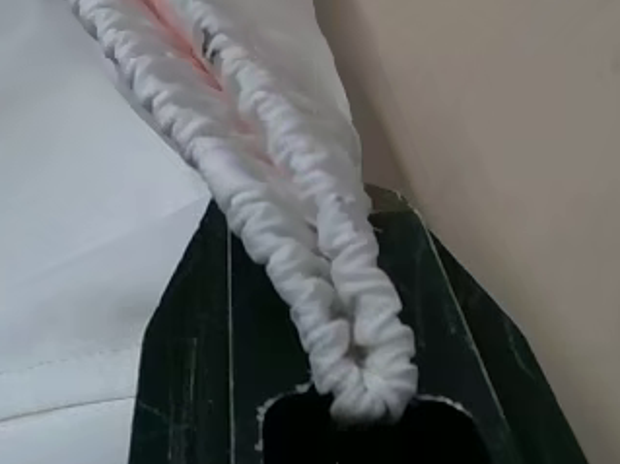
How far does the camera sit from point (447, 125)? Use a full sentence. Point (447, 125) sits 165 millimeters from the camera.
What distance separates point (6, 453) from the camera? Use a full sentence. Point (6, 453) sits 139 millimeters from the camera.
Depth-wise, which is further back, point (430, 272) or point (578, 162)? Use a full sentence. Of point (430, 272) and point (578, 162), the one with the larger depth is point (578, 162).
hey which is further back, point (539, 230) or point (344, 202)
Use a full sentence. Measured from the camera, the farther of point (539, 230) and point (344, 202) is point (539, 230).
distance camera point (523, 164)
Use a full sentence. Looking through the camera, point (523, 164) is about 159 millimeters away.
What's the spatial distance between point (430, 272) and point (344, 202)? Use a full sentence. Point (344, 202) lies at a distance from point (430, 272) of about 10 millimeters.
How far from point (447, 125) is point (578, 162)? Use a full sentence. Measured point to point, point (578, 162) and point (447, 125) are 27 millimeters apart.
